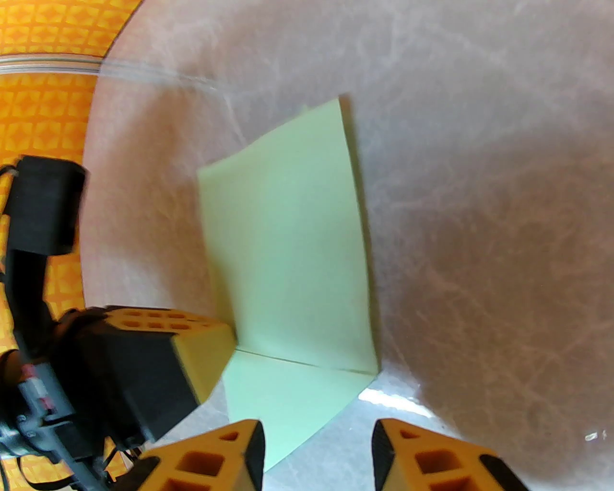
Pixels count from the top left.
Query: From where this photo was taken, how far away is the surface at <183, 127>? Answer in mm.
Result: 183 mm
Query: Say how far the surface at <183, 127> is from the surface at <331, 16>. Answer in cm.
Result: 12 cm
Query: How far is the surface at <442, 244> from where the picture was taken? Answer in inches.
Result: 3 in
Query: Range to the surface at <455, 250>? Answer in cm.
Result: 9 cm
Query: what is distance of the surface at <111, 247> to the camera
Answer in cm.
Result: 31 cm
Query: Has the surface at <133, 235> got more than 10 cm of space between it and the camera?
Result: yes
